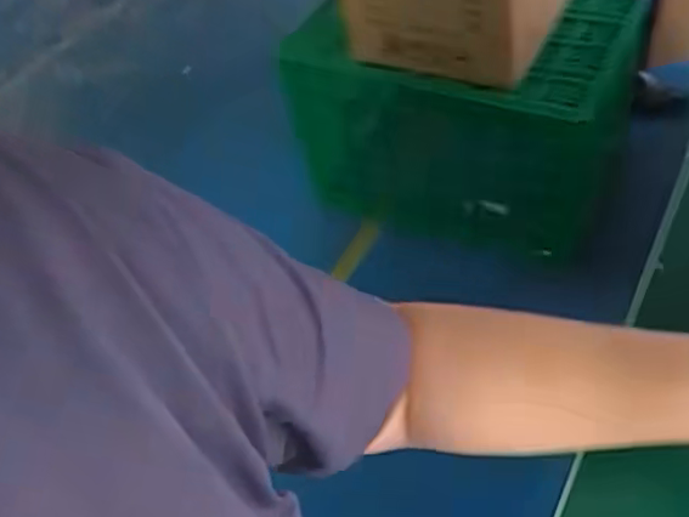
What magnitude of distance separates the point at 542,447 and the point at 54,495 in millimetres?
269

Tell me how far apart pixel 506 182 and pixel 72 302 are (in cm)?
131.6

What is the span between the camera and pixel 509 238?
5.026 feet

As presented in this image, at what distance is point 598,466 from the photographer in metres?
0.47

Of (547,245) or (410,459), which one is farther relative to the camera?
(547,245)

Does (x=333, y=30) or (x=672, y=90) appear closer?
(x=333, y=30)

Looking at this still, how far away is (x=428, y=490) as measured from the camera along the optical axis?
529mm

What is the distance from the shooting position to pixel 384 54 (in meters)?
1.38

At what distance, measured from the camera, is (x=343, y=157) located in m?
1.64

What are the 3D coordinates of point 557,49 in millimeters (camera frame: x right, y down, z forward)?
(430, -420, 1365)

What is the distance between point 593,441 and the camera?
363 millimetres

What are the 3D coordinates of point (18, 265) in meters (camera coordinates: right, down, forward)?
(-0.086, 0.003, 0.210)

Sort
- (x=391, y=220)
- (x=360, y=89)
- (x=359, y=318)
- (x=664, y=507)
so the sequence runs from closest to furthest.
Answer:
1. (x=359, y=318)
2. (x=664, y=507)
3. (x=360, y=89)
4. (x=391, y=220)

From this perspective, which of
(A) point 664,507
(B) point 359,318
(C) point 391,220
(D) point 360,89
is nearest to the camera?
(B) point 359,318

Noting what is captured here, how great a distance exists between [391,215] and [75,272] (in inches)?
57.25

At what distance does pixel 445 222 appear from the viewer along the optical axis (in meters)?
1.59

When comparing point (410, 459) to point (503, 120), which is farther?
point (503, 120)

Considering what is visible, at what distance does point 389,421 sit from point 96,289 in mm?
200

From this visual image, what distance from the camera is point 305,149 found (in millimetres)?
1689

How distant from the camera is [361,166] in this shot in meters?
1.63

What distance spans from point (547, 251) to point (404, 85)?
1.571 ft

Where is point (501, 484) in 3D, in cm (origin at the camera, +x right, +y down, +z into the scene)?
(12.1, 17.4, 50.6)

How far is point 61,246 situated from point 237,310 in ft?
0.23
